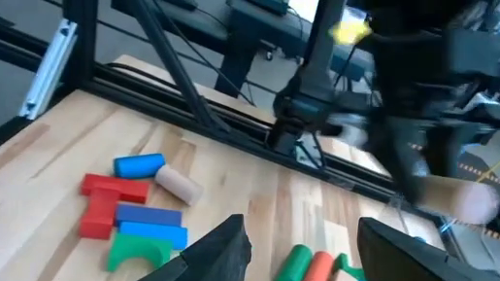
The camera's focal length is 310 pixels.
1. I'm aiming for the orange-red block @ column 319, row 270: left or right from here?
right
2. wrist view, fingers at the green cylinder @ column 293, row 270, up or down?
down
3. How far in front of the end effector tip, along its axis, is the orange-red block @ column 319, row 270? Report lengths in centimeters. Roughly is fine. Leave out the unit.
24
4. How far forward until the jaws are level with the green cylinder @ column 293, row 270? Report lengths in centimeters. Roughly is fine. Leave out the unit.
23
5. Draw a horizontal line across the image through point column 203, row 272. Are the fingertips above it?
yes
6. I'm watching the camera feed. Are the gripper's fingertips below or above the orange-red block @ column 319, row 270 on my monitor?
above
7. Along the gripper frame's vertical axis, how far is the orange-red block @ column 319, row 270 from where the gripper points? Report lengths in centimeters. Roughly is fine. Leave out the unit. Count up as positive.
-20
